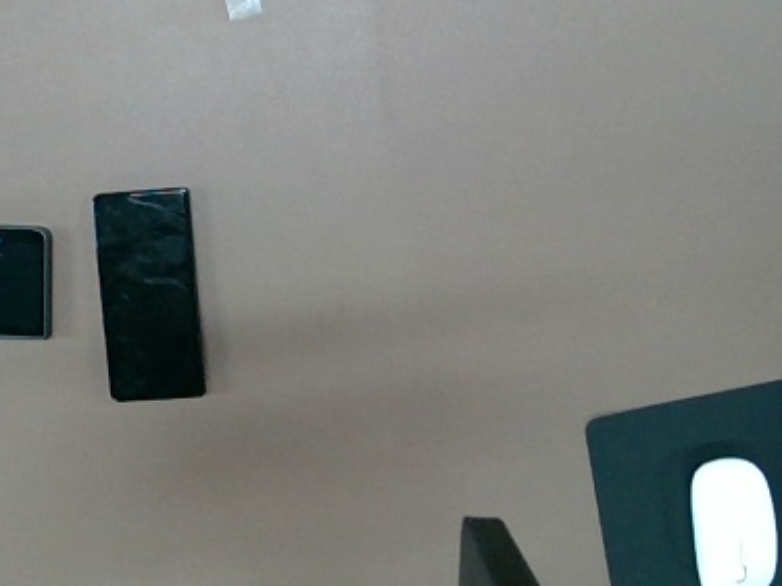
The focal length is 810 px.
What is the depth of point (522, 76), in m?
0.58
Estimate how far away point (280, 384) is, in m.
0.61
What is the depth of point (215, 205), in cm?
59.7
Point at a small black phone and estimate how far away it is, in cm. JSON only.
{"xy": [3, 261], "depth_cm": 59.1}
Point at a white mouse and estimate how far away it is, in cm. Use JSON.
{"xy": [735, 524], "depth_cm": 61.0}
